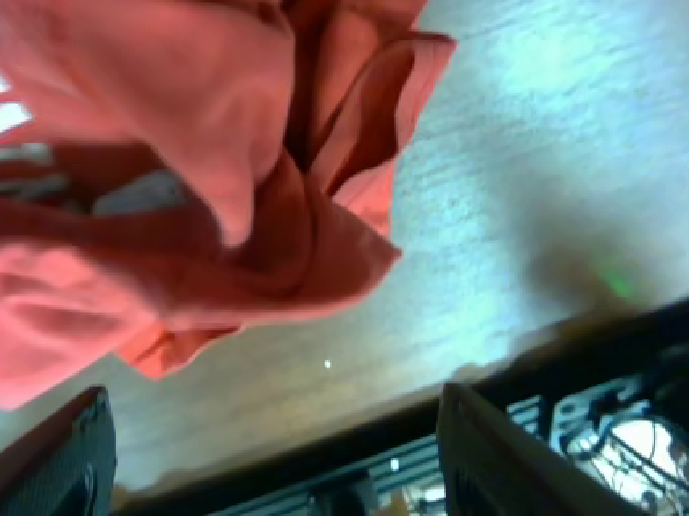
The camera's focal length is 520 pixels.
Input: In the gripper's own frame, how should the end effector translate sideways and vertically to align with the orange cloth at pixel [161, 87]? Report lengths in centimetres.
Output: In the gripper's frame, pointing the fingers straight at the orange cloth at pixel [161, 87] calls for a shift of 2.8 cm left and 4.7 cm up.
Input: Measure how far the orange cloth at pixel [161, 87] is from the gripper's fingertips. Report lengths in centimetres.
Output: Right now, the orange cloth at pixel [161, 87] is 8.1 cm from the gripper tips.
